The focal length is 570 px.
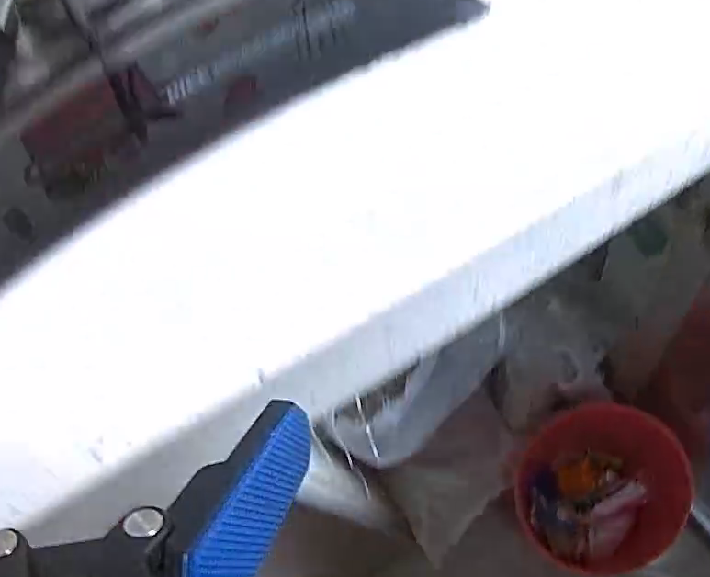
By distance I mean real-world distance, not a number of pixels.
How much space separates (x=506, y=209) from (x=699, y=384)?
46.8 centimetres

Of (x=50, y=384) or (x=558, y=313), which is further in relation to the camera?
(x=558, y=313)

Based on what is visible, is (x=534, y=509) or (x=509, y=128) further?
(x=534, y=509)

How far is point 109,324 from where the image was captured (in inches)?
7.13

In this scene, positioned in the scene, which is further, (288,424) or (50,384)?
(50,384)

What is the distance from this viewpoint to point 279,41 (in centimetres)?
22.9

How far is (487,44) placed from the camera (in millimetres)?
209

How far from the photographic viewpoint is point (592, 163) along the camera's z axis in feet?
0.559

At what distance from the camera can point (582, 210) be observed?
0.577 ft

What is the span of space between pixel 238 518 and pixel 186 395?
8.0 cm

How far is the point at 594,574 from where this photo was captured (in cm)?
56.9

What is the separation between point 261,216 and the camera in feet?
0.616

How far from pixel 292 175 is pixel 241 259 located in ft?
0.116

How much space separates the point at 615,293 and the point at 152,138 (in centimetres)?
50.9

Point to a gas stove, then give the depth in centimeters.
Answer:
(131, 0), 27.1 centimeters

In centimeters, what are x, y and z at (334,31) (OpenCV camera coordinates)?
(-1.3, -10.8, 22.5)

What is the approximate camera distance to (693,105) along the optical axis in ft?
0.568

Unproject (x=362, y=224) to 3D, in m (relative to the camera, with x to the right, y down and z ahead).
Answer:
(0.002, -0.020, 0.177)

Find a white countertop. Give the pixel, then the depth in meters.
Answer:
[591,47], 0.198 meters

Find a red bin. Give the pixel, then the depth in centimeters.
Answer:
(601, 488), 71.5 centimeters
